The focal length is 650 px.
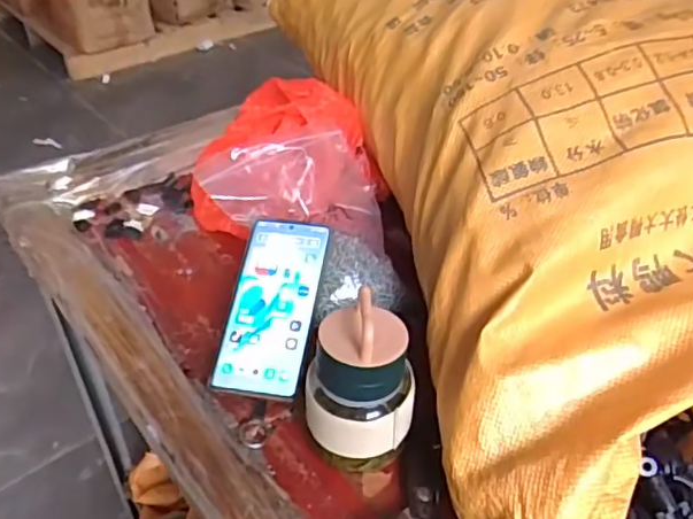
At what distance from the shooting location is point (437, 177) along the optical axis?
0.522m

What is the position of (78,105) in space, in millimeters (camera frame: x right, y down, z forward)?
(-963, -557, 2391)

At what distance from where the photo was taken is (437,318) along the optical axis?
47.4cm

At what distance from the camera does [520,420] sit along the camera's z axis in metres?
0.401

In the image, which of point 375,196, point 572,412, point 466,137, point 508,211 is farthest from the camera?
point 375,196

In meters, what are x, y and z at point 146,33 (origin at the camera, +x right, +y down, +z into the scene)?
(-0.812, -0.919, 2.687)

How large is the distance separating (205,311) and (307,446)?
183mm

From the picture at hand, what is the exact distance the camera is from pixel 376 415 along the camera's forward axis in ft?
1.494

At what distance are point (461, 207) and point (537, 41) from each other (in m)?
0.172

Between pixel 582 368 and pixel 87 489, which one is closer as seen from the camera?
pixel 582 368

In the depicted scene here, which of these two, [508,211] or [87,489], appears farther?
[87,489]

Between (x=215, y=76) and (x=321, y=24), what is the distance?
191.8 centimetres

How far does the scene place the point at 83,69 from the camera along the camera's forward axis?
8.394 ft

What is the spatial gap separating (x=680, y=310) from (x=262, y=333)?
32.1 centimetres

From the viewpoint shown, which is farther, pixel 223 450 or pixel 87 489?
pixel 87 489

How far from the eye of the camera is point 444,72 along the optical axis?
22.60 inches

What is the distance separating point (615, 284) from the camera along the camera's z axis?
0.452m

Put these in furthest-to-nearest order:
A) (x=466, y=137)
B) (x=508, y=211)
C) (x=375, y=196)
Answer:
(x=375, y=196) → (x=466, y=137) → (x=508, y=211)

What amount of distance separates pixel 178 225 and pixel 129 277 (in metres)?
0.089

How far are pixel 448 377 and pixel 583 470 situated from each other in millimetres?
119

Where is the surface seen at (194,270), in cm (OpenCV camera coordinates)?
(-15.2, 1.1, 66.2)

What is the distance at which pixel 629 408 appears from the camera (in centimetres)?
37.4

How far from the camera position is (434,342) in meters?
0.474
